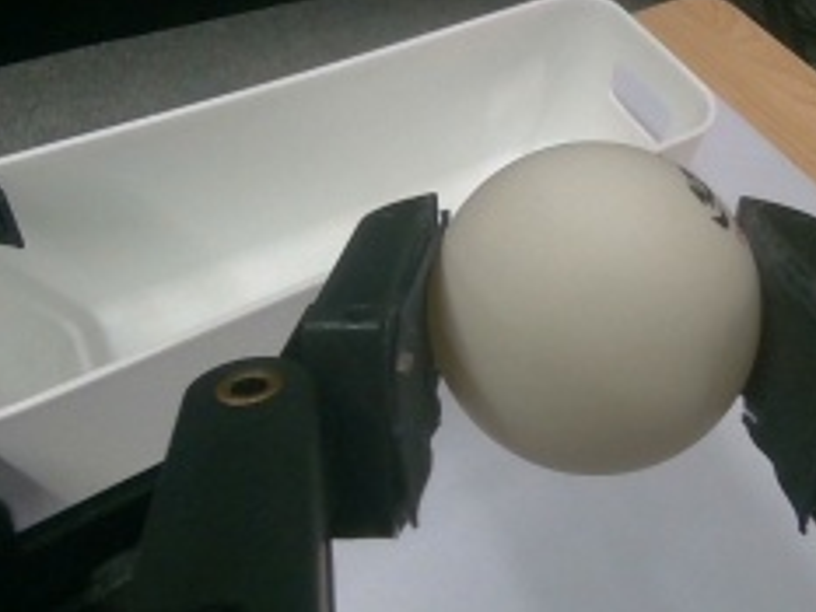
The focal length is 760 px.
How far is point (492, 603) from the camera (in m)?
0.266
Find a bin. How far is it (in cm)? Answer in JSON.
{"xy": [295, 152], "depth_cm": 31.6}
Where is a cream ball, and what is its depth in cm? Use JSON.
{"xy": [593, 309], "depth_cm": 7.9}
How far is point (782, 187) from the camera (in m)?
0.405
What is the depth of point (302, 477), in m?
0.058
